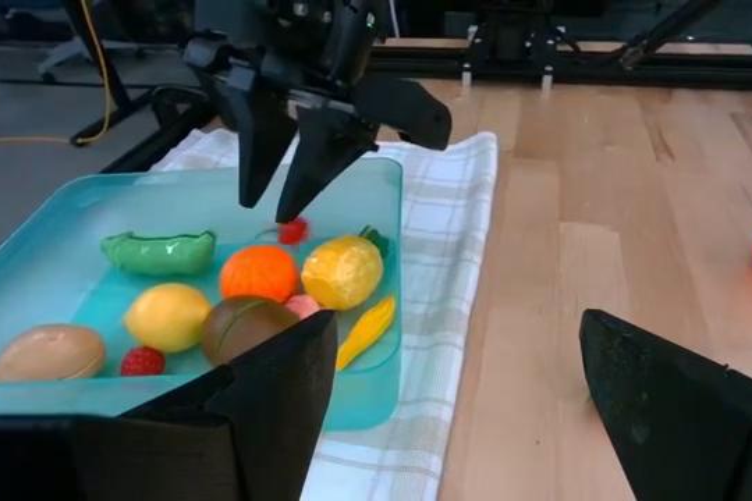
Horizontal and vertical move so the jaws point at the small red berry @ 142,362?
172 mm left / 95 mm down
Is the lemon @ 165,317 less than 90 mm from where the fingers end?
No
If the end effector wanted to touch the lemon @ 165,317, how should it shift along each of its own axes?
161 mm left / 72 mm down / 143 mm forward
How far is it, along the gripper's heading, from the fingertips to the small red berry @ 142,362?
~130 mm
